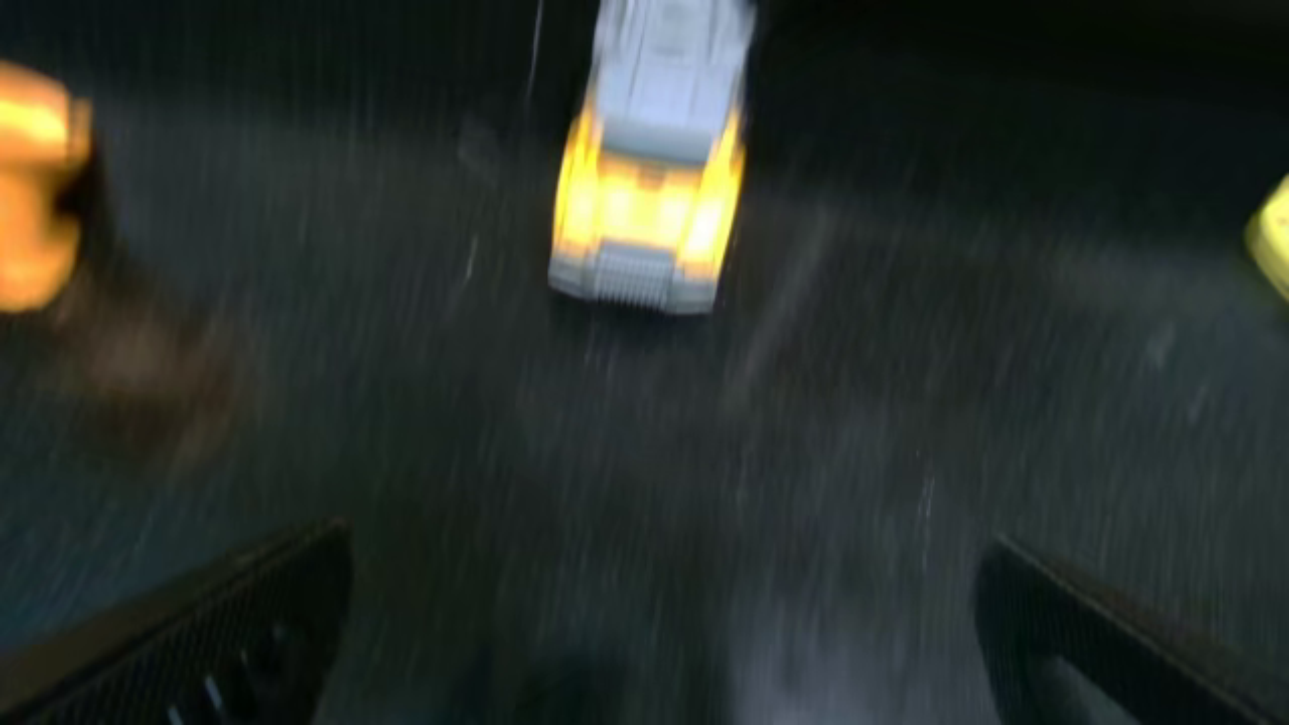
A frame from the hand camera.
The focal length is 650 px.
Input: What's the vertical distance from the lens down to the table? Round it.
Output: about 20 cm
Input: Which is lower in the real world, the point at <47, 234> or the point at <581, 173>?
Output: the point at <47, 234>
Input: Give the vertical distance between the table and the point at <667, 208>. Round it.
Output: about 5 cm
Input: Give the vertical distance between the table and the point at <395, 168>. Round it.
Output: about 0 cm
